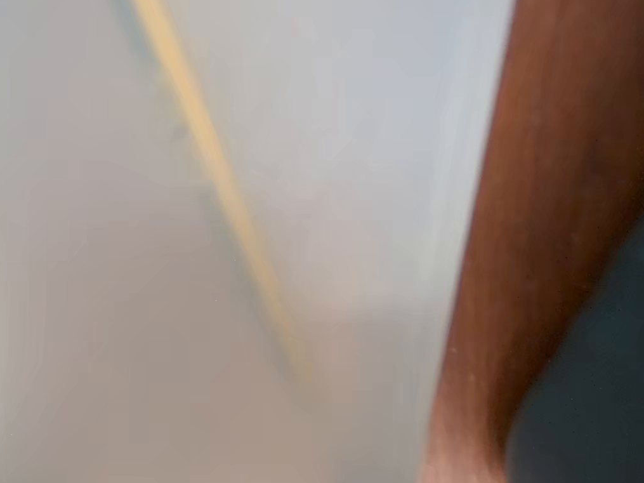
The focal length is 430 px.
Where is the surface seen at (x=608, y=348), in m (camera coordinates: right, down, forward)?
(0.075, 0.028, 0.145)

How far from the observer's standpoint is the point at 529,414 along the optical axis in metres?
0.154

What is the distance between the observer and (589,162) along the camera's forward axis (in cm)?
15.5

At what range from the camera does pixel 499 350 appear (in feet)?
0.539

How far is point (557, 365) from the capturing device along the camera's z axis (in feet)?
0.511

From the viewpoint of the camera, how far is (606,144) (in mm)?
154

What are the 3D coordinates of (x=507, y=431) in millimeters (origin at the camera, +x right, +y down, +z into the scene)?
(61, 62, 173)

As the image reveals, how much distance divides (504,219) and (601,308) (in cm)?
3.5

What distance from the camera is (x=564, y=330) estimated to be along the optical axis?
167mm

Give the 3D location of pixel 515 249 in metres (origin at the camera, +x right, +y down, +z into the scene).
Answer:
(0.057, 0.003, 0.157)

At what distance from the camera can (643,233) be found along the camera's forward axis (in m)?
0.155

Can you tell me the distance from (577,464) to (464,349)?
0.127 ft

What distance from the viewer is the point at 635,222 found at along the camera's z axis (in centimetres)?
16.2

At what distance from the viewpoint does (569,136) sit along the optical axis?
0.151 metres
